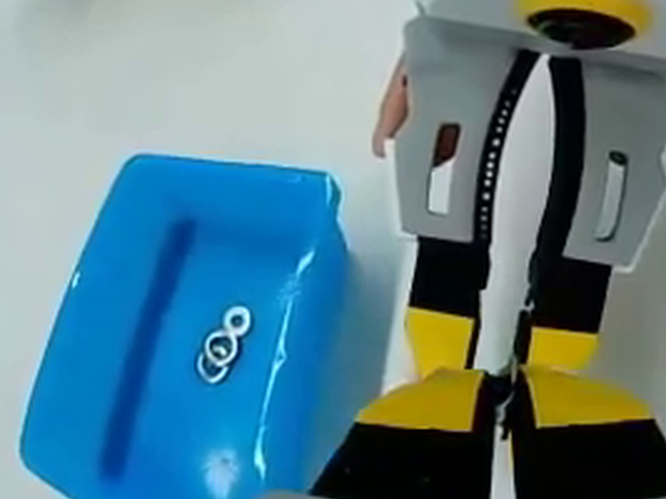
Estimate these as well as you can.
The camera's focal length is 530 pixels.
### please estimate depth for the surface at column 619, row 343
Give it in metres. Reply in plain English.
From where the picture was taken, the surface at column 619, row 343 is about 0.208 m away.

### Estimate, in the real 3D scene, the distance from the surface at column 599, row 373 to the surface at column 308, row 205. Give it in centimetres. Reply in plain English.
Straight-line distance, the surface at column 599, row 373 to the surface at column 308, row 205: 14.9 cm.

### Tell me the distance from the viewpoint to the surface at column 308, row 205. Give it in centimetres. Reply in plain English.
The distance from the camera to the surface at column 308, row 205 is 24.0 cm.

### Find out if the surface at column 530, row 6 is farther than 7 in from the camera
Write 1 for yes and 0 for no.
0

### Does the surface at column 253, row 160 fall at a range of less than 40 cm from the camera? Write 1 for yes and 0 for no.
1

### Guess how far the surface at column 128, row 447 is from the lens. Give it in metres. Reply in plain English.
Measured from the camera, the surface at column 128, row 447 is 0.239 m away.

